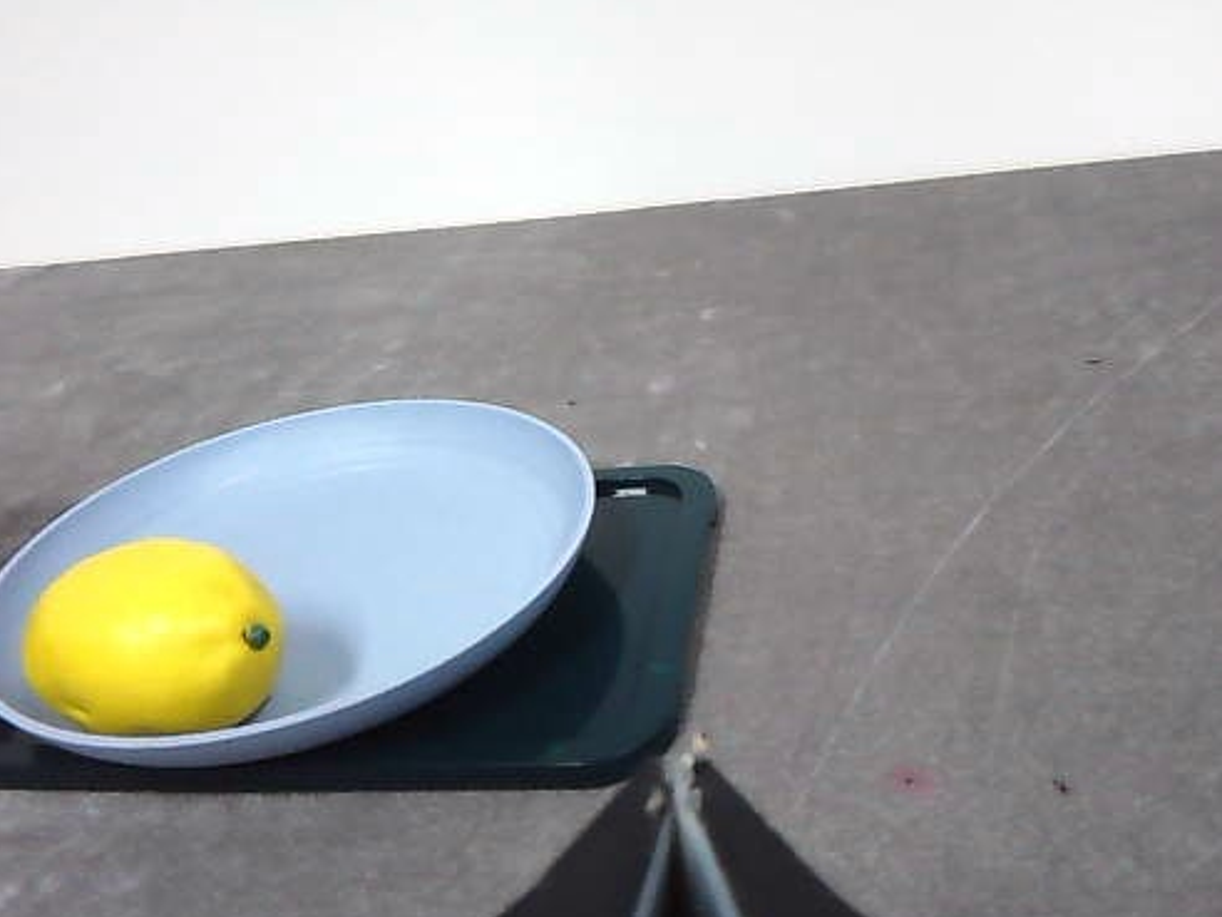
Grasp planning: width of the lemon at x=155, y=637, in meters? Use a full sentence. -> To fit around the lemon at x=155, y=637, the fingers should spread 0.067 meters.
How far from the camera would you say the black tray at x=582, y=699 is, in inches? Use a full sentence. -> The distance from the camera to the black tray at x=582, y=699 is 12.8 inches.
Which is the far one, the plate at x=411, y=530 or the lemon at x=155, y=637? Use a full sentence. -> Ranking the plate at x=411, y=530 and the lemon at x=155, y=637 by depth, the farther comes out as the plate.
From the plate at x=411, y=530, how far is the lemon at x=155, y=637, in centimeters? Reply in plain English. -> Straight-line distance, the plate at x=411, y=530 to the lemon at x=155, y=637: 12.2 centimeters.
